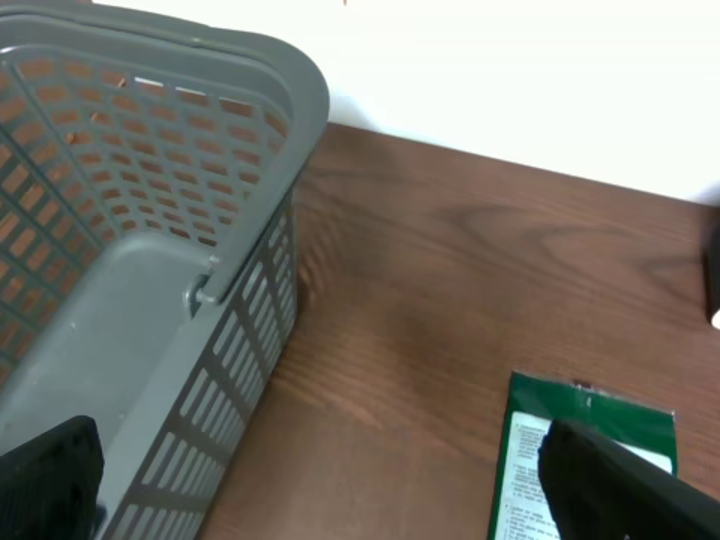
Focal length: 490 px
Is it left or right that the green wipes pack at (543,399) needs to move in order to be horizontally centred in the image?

Left

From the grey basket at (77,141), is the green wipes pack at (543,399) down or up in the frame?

Down

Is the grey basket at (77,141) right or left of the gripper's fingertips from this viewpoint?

Left

